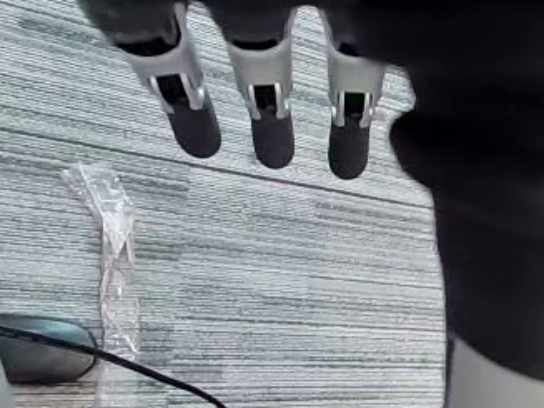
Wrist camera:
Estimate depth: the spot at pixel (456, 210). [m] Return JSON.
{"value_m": 0.059}

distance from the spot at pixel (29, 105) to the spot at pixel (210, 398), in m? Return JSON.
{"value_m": 0.377}

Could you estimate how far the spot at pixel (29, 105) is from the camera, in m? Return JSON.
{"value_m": 0.595}

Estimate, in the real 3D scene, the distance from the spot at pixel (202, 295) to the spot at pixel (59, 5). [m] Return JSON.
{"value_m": 0.352}

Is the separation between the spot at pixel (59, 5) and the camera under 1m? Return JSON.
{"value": true}

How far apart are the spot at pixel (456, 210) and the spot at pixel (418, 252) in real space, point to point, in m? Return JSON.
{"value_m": 0.664}

